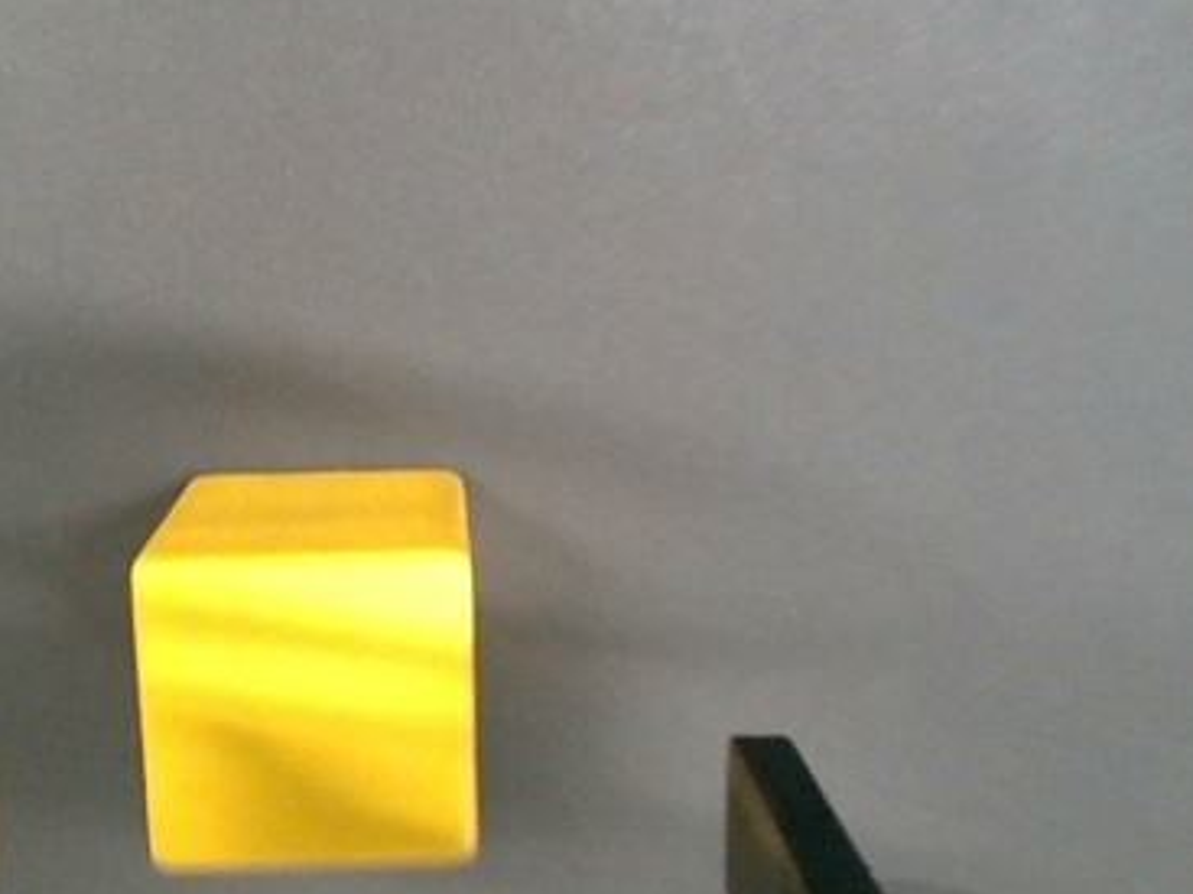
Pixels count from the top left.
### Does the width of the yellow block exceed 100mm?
Nope

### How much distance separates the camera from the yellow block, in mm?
178mm

